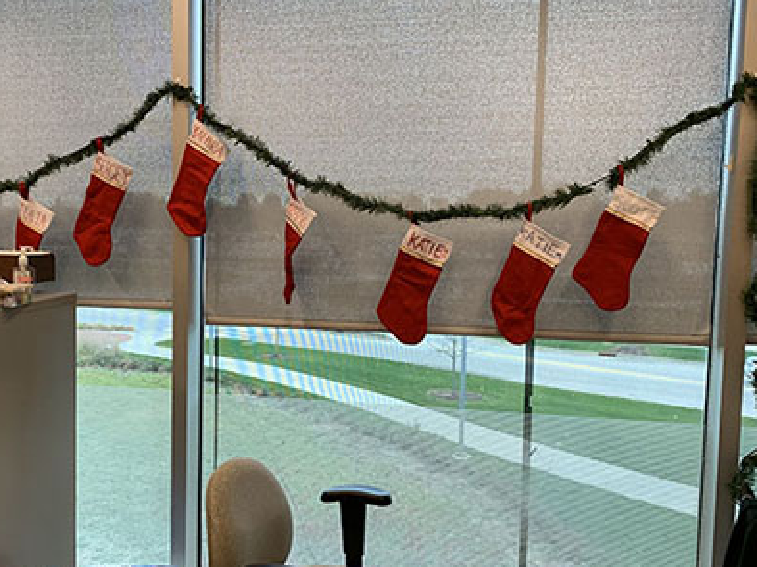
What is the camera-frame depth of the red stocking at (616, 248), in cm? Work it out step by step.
Opposite edges: (648, 198), (595, 304)
Actual span across the line of sight ≈ 37.2 cm
Span in pixels = √((648 - 595)² + (304 - 198)²) = 119 px
Focal length ≈ 750 px
Depth = focal length × actual span / span in pixels = 750 × 37.2 / 119 = 234.5 cm
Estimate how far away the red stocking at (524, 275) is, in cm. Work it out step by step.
Opposite edges: (546, 230), (503, 337)
Actual span across the line of sight ≈ 37.0 cm
Span in pixels = √((546 - 503)² + (337 - 230)²) = 115 px
Depth = focal length × actual span / span in pixels = 750 × 37.0 / 115 = 241.3 cm
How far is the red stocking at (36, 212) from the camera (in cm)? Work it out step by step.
Opposite edges: (24, 183), (19, 250)
Actual span across the line of sight ≈ 24.9 cm
Span in pixels = √((24 - 19)² + (250 - 183)²) = 67 px
Depth = focal length × actual span / span in pixels = 750 × 24.9 / 67 = 278.7 cm
